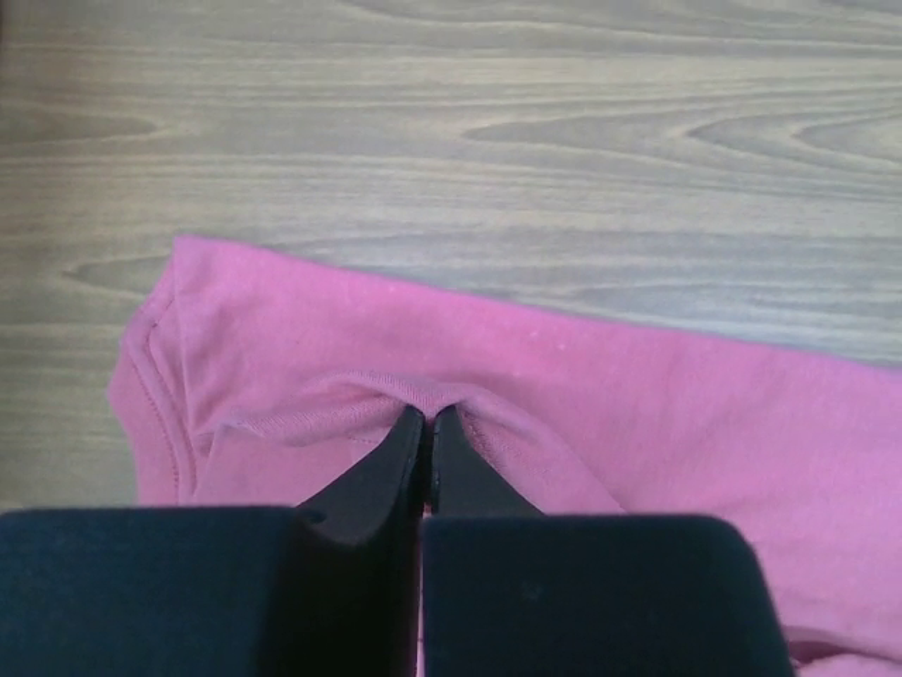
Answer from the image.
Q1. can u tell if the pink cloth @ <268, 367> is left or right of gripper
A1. Left.

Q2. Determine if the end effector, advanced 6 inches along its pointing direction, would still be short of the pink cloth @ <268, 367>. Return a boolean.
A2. False

